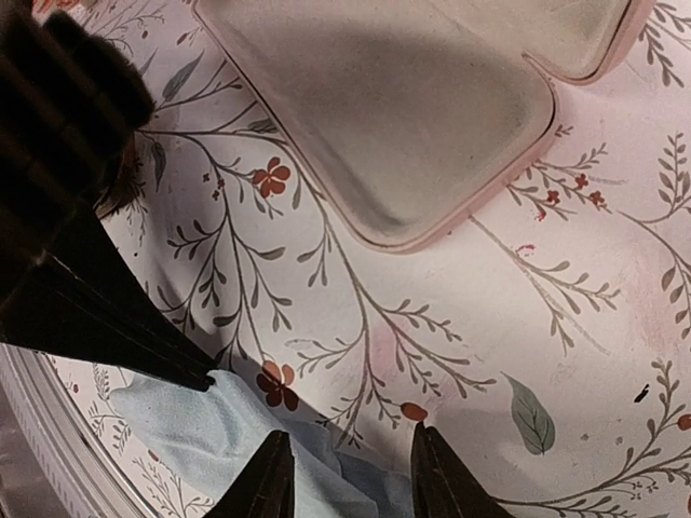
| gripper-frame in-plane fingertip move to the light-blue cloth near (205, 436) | left: 6 cm, down: 3 cm |
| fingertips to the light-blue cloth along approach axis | 2 cm |
